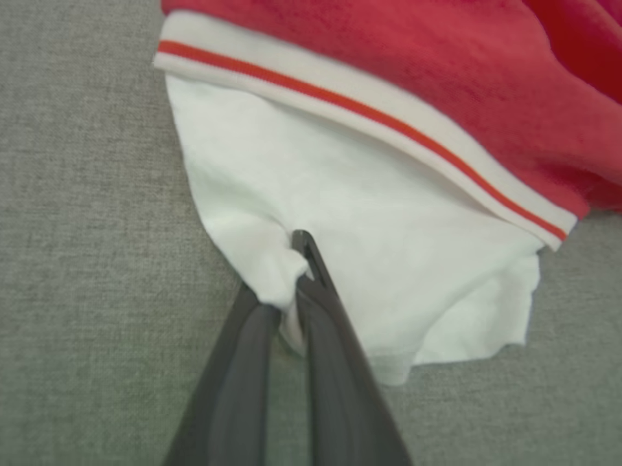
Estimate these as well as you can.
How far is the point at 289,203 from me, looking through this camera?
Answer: ~10.4 centimeters
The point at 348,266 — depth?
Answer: ~10.4 centimeters
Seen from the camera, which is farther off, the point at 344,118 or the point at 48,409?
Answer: The point at 344,118
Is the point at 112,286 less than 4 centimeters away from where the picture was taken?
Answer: No
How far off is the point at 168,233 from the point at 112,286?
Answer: ~2.2 centimeters
